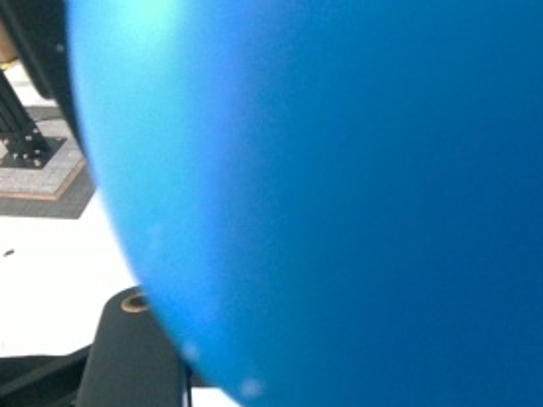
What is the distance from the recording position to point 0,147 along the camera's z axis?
5.794 feet

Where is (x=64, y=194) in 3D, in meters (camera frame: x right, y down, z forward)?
(-0.687, -0.031, 1.530)

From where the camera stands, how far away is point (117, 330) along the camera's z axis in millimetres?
83

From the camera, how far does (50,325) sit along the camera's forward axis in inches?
45.38

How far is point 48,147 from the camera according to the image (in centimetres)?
171.2

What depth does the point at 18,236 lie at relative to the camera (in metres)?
1.405

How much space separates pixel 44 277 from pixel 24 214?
0.311m

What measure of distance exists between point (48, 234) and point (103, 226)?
0.537 ft

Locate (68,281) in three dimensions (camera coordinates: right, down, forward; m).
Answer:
(-0.551, 0.214, 1.252)

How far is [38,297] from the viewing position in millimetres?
1221

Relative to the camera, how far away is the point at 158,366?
7.3 centimetres

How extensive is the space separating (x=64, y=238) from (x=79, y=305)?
280mm

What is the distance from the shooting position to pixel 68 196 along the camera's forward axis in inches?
59.93

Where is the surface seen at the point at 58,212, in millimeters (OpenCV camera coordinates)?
(-677, 28, 1467)

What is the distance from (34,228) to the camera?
1.427 m
